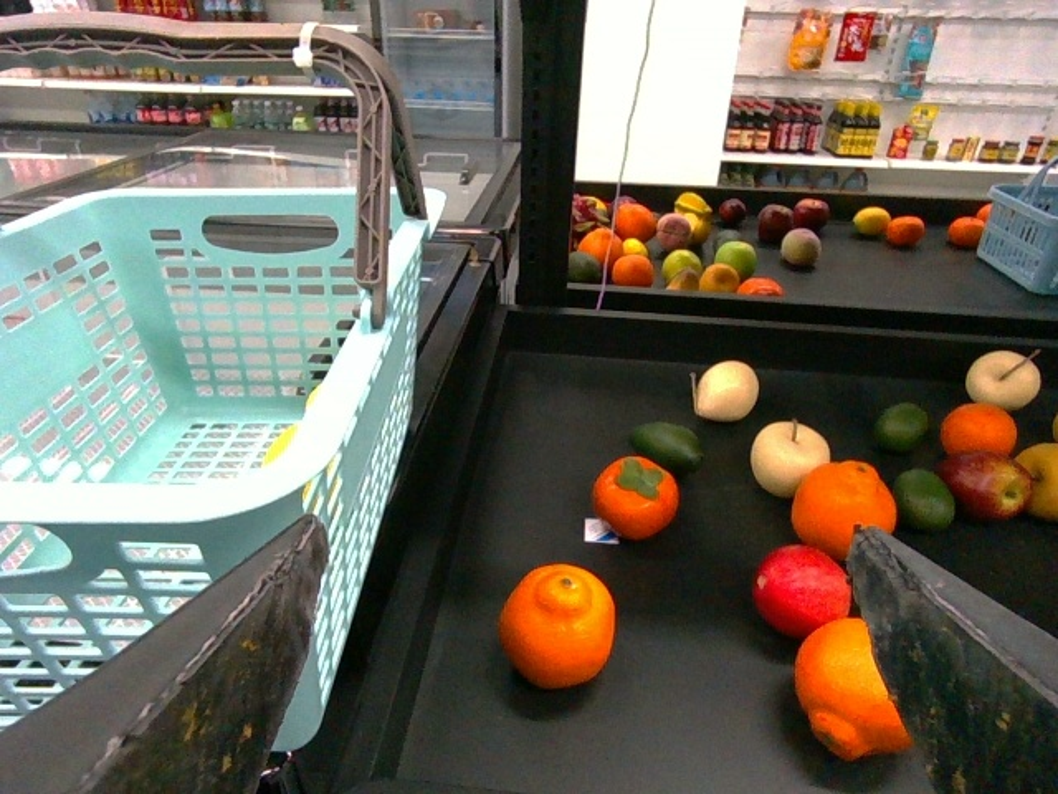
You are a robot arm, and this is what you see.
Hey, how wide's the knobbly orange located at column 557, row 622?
Approximately 9 centimeters.

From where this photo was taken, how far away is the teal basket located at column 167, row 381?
Approximately 55 centimeters.

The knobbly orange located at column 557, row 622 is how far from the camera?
Approximately 49 centimeters.

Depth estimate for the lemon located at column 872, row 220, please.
Approximately 157 centimeters.

